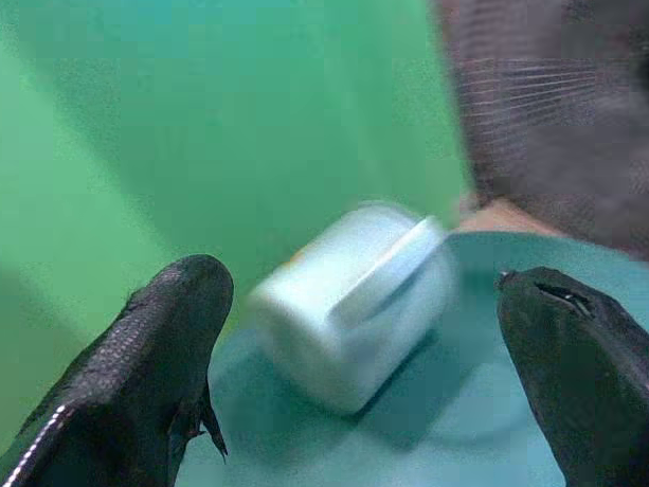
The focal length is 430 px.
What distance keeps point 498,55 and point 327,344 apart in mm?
393

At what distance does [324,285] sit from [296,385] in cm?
7.0

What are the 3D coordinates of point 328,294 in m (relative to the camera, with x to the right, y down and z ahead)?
(0.002, 0.022, 0.188)

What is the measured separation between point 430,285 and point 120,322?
160 millimetres

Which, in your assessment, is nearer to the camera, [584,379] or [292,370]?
[584,379]

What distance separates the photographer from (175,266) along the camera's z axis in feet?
0.288

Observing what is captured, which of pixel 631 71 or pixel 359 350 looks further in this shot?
pixel 631 71

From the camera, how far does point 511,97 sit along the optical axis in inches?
17.79

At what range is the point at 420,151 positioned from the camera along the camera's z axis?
376 mm

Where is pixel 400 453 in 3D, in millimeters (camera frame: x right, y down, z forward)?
(35, 96, 196)

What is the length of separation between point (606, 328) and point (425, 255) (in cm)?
12.8

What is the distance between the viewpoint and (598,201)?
48.1 centimetres

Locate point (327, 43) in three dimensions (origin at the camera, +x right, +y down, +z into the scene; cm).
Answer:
(0.2, -14.4, 31.1)

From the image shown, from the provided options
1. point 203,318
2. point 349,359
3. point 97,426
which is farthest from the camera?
point 349,359

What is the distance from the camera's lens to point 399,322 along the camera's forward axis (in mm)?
201

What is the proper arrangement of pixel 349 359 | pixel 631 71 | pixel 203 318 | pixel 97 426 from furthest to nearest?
pixel 631 71, pixel 349 359, pixel 203 318, pixel 97 426

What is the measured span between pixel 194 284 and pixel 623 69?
52.0 cm

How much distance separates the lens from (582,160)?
0.464m

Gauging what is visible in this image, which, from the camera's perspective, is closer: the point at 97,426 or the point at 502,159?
the point at 97,426

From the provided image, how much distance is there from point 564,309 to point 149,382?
69 millimetres

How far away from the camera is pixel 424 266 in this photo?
202 mm

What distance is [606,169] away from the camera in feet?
1.537

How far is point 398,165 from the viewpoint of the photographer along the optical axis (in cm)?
37.4
